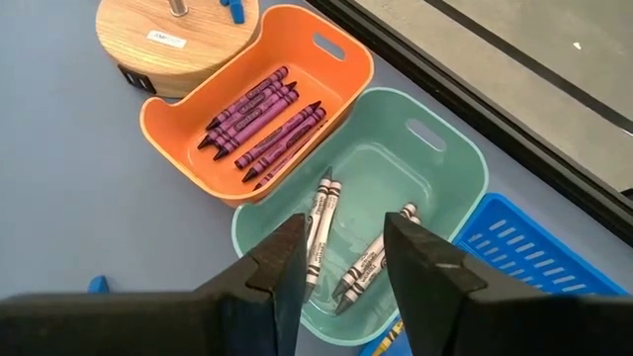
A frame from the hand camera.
Given the orange tray located at (341, 49) and the teal tray located at (465, 148), the object more distant from the gripper's fingertips is the orange tray.
To line up with the gripper, the blue tray located at (514, 248) must be moved to the left in this image.
The answer for where the orange tray located at (341, 49) is vertically in the image relative to the blue tray located at (514, 248) is up.
